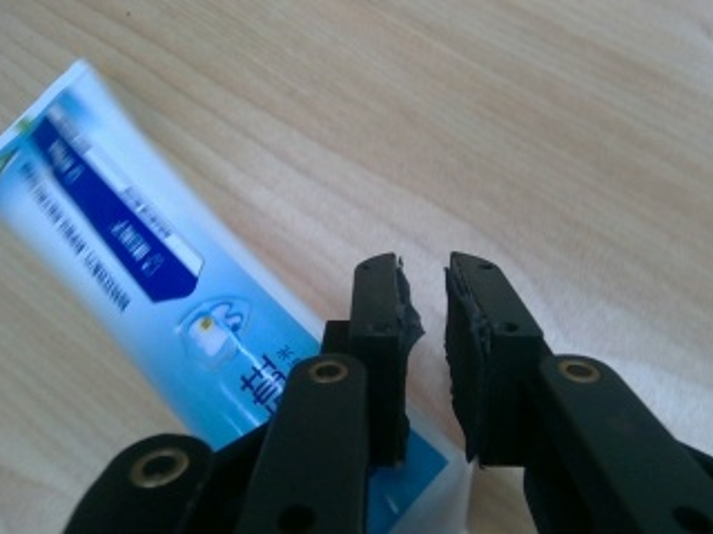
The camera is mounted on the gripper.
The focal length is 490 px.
Query: Would you say the toothpaste tube at pixel (137, 268) lies more than 21 centimetres from where the camera is? Yes or no?
Result: no
Query: is the spot at pixel (56, 328) closer than 7 centimetres to the camera
Yes or no?
Result: no
Query: distance from camera to the spot at pixel (680, 343), in centimetres? Round it.
Result: about 11 centimetres
Query: Report the depth value at the spot at pixel (513, 205). I need it in centimetres. Round it.
Result: about 14 centimetres
Query: The spot at pixel (63, 472) is less than 20 centimetres from camera, true? Yes or no?
Result: yes
Query: camera to the spot at pixel (424, 212) distance pls
I need it in centimetres. Round it.
Result: about 14 centimetres
